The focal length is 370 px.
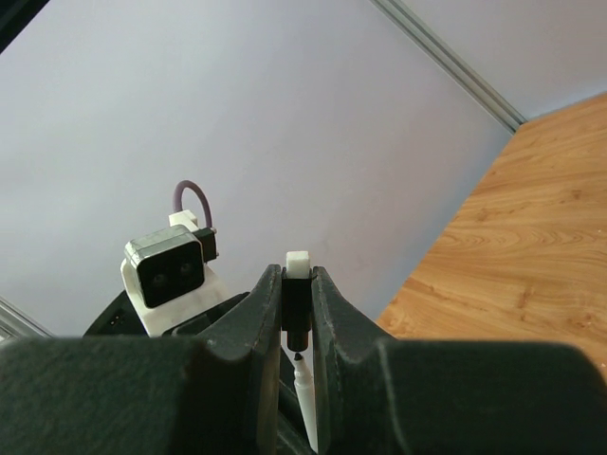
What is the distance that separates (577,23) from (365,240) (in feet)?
1.753

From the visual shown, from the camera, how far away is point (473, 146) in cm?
87.3

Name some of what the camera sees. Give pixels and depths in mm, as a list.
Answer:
- black cap (296,312): 138 mm

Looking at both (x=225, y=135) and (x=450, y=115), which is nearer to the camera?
(x=225, y=135)

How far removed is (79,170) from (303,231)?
1.566ft

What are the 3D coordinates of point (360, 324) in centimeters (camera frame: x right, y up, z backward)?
(1.4, -2.4, -8.8)

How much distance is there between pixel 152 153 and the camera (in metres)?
0.764

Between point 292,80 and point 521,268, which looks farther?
point 292,80

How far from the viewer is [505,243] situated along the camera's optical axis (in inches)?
22.87

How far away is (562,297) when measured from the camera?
42.3 centimetres

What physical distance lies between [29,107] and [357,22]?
71.0 cm

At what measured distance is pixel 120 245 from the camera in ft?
2.486

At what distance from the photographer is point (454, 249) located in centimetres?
70.3

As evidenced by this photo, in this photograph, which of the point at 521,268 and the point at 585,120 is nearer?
the point at 521,268

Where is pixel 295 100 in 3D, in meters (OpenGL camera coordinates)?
(-0.012, 0.275, -0.809)

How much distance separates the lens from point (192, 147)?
77.6cm

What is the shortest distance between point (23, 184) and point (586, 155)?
1.007m

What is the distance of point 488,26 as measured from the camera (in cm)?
71.9
